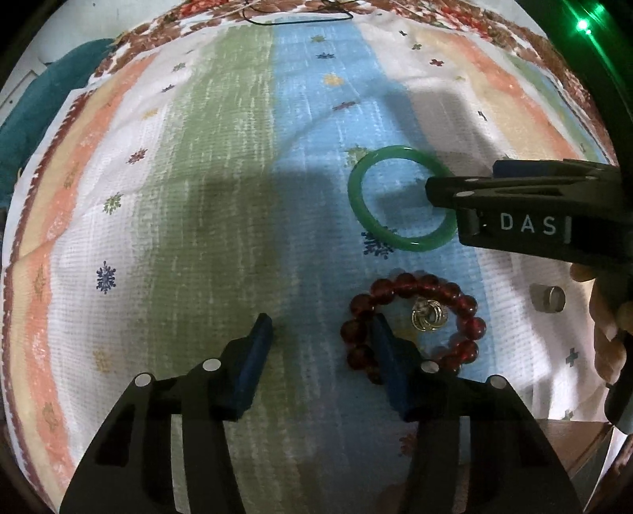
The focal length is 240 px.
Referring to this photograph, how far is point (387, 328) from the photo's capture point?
0.336ft

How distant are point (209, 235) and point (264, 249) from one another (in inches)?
1.42

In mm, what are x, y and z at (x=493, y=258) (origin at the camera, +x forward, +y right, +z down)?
(126, 109, -1)

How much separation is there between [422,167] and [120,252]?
21.6 centimetres

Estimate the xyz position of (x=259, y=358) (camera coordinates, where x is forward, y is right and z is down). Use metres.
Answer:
(0.087, -0.024, 0.038)

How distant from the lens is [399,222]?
13.6 centimetres

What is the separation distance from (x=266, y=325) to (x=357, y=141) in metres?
0.131

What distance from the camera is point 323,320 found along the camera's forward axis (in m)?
0.119

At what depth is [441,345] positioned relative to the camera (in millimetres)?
114

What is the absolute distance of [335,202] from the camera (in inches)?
5.48

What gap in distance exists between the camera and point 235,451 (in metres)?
0.090

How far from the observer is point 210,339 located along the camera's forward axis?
11.2 centimetres

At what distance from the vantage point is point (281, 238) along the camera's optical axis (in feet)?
0.434

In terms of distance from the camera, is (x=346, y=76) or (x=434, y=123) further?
(x=346, y=76)

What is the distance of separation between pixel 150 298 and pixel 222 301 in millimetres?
49

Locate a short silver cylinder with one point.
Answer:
[547, 299]

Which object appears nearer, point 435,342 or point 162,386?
point 162,386

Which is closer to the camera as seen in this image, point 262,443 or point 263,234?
point 262,443
